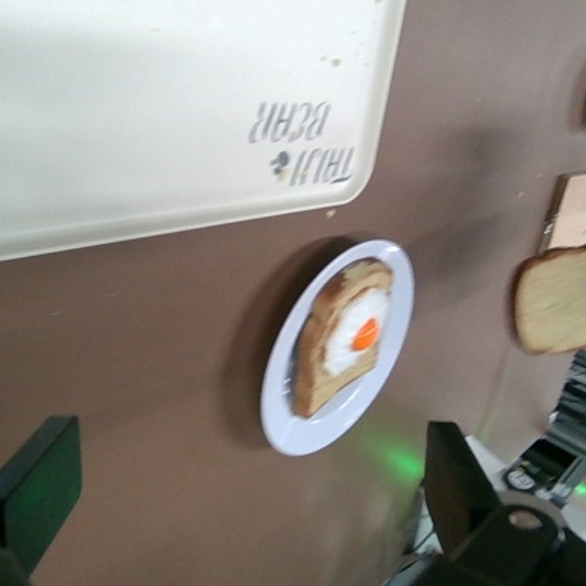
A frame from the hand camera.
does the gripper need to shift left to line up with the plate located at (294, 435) No.
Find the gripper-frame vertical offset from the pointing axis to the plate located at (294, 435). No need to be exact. Shift 16 cm down.
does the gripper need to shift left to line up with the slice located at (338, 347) No.
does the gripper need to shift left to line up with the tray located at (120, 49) Yes.
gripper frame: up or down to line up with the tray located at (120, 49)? In the gripper frame, pointing straight at the tray located at (120, 49) requires the gripper to move up.
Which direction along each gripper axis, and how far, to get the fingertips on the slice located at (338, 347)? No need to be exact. Shift 5 cm right, 7 cm down and 35 cm forward.
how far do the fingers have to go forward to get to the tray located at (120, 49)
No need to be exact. 18 cm in the pointing direction.
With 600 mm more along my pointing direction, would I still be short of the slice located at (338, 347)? No.
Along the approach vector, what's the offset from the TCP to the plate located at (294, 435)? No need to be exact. 37 cm or so.
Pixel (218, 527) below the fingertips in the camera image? Yes.
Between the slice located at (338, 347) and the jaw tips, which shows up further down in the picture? The jaw tips are further down in the picture.
